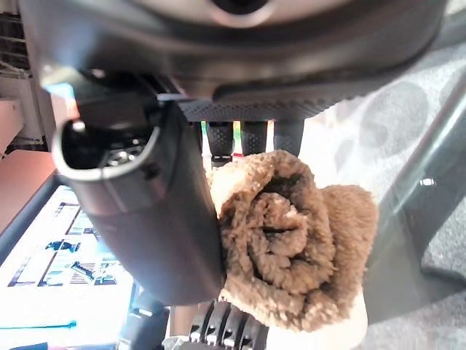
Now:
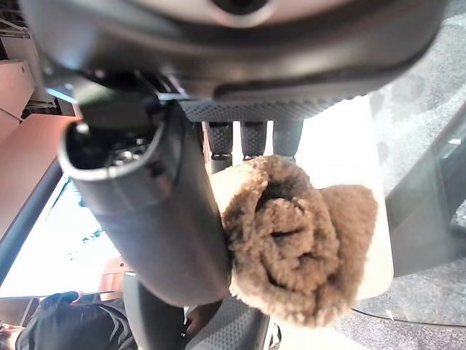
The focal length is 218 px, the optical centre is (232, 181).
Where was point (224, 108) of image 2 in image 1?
on the gripper
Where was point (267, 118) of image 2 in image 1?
on the gripper
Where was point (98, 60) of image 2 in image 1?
on the gripper
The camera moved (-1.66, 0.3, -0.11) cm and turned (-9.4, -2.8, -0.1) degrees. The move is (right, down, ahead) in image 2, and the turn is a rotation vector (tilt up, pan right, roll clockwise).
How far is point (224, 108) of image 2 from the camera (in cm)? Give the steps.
Same point in image 1: it moves with the camera, so can't triangulate
Estimated depth ≈ 7.7 cm
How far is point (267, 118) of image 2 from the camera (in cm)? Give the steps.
Same point in image 1: it moves with the camera, so can't triangulate
Estimated depth ≈ 8.6 cm
